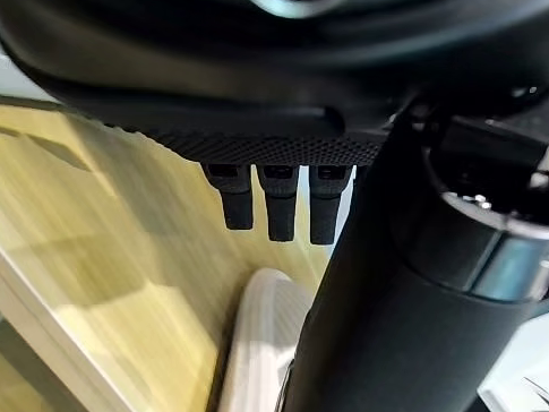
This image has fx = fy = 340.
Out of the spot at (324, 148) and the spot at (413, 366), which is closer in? The spot at (413, 366).
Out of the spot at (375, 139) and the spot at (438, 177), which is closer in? The spot at (438, 177).
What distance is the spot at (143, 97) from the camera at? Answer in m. 0.060m.
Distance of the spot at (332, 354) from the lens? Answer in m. 0.061m.
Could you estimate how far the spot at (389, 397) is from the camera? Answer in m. 0.058m.
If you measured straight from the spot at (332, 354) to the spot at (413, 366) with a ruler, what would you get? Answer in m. 0.015m.
